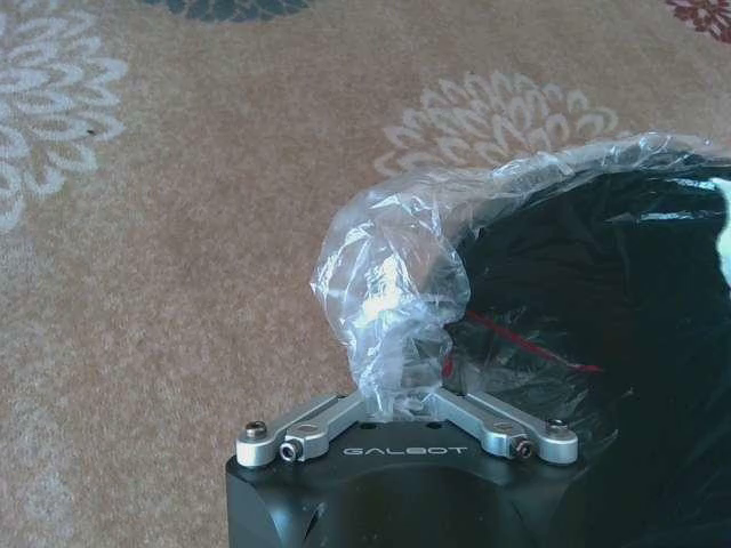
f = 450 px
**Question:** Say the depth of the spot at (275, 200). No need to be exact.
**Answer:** 20 in or so.

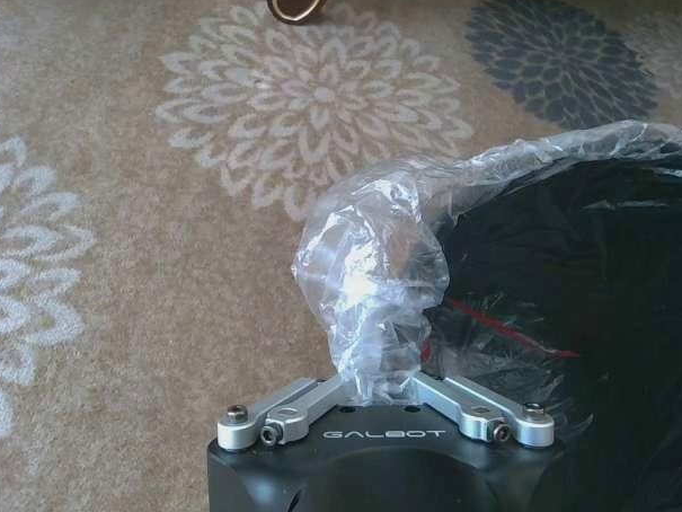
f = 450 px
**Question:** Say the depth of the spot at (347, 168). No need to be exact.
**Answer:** 23 in or so.

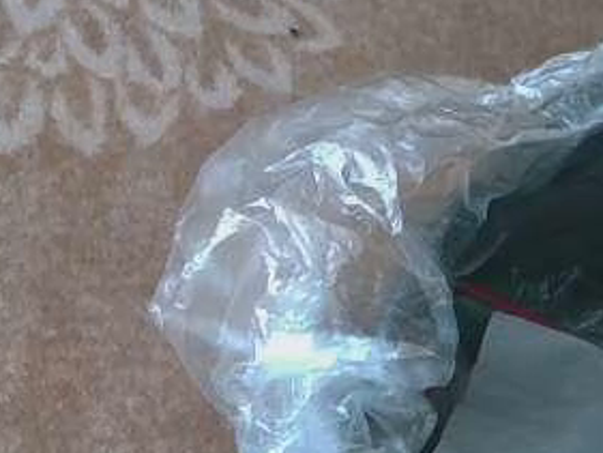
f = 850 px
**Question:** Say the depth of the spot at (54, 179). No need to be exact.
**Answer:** 19 in or so.

